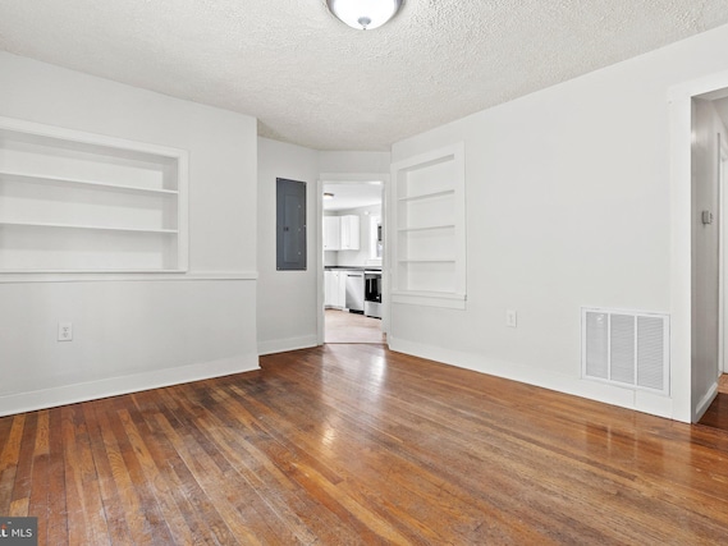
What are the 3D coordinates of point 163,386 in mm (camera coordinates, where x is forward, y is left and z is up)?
(3189, 1660, -940)

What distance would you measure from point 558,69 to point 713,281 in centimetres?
192

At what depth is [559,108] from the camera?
3.10 m

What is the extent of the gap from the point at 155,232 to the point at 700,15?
3.94 meters

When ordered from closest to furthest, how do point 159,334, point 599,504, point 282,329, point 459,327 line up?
point 599,504
point 159,334
point 459,327
point 282,329

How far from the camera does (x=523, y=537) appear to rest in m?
1.42

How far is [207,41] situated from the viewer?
2457 millimetres

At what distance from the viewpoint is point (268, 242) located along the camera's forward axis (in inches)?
178

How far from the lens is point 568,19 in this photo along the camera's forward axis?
89.6 inches

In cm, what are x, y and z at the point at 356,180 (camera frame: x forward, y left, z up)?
(496, 10, 117)

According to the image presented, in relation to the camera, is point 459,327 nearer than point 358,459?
No

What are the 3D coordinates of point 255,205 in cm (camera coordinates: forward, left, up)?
(379, 107, 66)

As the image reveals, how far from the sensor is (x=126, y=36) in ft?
7.90

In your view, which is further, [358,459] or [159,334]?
[159,334]

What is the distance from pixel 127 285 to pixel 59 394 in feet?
2.90

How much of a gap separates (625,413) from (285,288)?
3.45 meters

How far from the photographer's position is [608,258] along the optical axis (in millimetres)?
2834

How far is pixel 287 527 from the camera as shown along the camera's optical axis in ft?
4.80

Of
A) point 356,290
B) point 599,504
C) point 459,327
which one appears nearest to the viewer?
point 599,504

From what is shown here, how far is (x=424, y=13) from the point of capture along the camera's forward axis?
219 cm

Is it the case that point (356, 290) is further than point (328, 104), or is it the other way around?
point (356, 290)

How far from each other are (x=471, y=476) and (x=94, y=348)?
278 centimetres

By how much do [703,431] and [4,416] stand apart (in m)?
4.38
